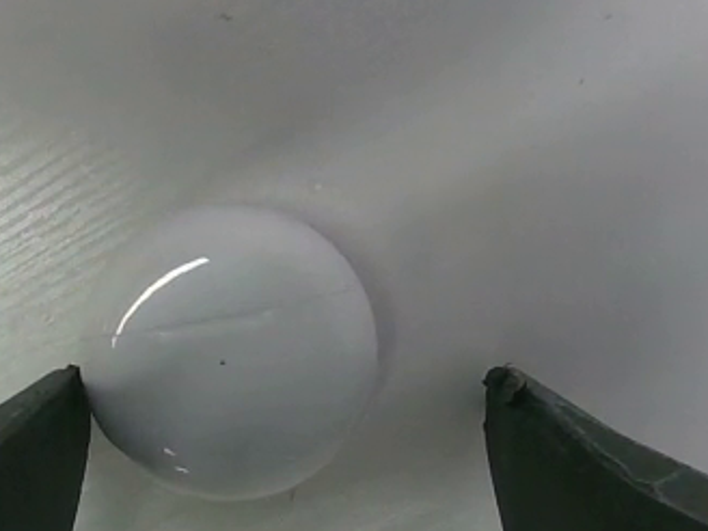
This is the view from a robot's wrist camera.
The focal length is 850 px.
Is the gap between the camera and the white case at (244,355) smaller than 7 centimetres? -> no
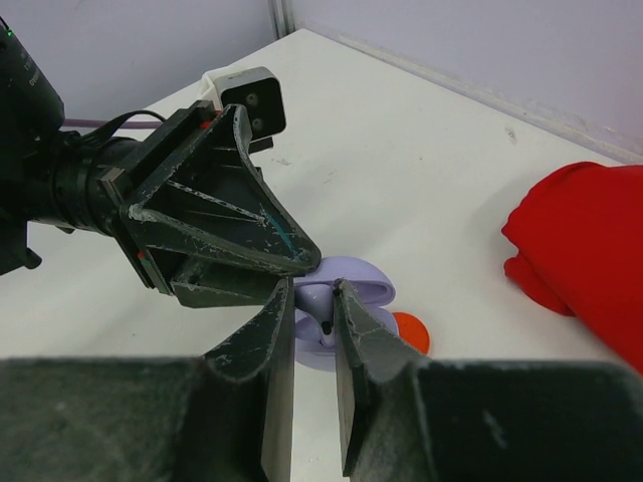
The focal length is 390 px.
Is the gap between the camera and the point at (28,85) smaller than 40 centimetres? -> yes
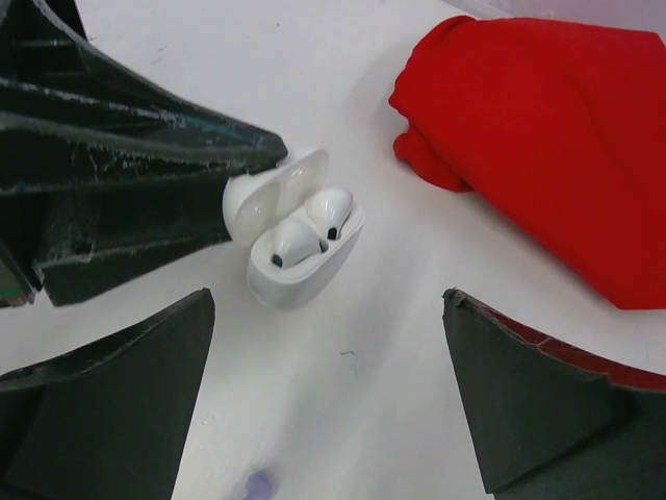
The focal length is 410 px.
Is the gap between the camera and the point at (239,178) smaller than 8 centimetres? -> no
